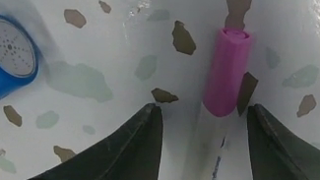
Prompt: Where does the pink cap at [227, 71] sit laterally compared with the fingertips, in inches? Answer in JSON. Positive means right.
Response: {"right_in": 0.3}

